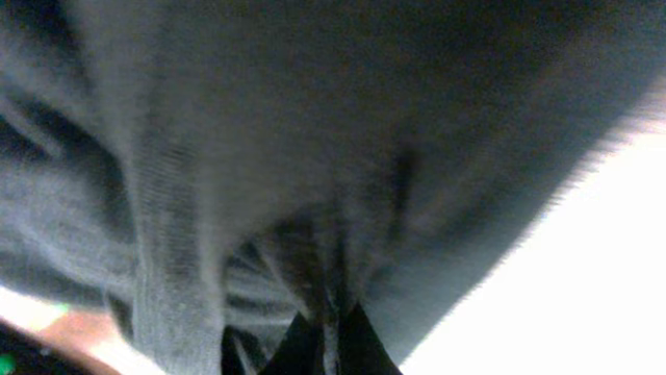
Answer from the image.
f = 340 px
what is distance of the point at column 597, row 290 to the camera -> Roughly 96 mm.
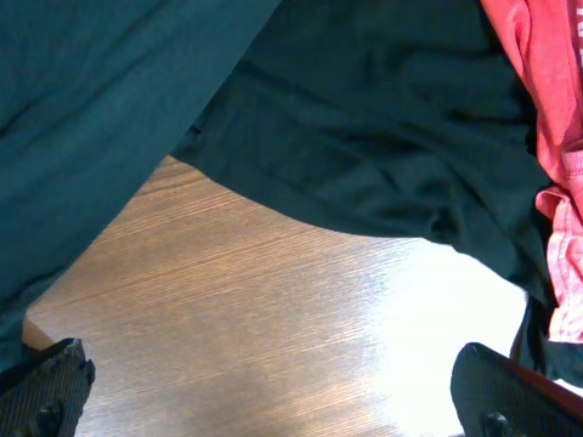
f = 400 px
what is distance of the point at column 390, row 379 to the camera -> Roughly 377 mm.
